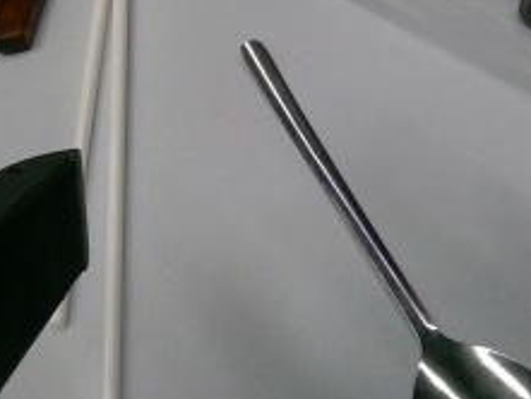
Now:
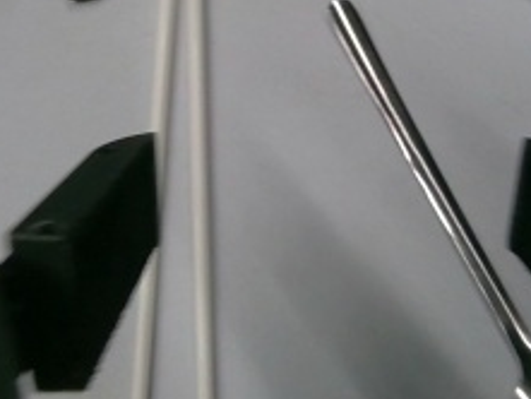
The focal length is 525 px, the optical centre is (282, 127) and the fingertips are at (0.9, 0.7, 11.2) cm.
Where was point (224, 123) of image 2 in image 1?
[142, 151]
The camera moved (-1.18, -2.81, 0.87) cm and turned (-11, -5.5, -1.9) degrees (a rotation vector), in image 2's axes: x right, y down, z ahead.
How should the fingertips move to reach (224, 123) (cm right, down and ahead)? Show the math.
In image 1: (142, 151)
Lens distortion: small
With the camera's turn undone = (142, 151) rotated by (11, 5.5, 1.9) degrees = (195, 46)
Disparity in y = 46 − 123 = -77 px
Pixels from centre = 46 − 127 = -81 px
Depth = (focal length × move down − pixels from centre × move ahead) ÷ disparity = (525 × (-2.81) − (-81) × 0.87) ÷ (-77) = (-1475.25 − (-70.47)) ÷ (-77) = -1404.78 ÷ (-77) = 18.2 cm
Right of the camera = (x − centre x) × depth ÷ focal length = (224 − 282) × 18.2 ÷ 525 = -2.0 cm
Down from the camera = (y − centre y) × depth ÷ focal length = (123 − 127) × 18.2 ÷ 525 = -0.1 cm
From the fingertips = (right, down, depth) − fingertips = (-2.0, -0.1, 18.2) − (0.9, 0.7, 11.2) = (-2.9, -0.8, 7.0) cm
Between the fingers? no
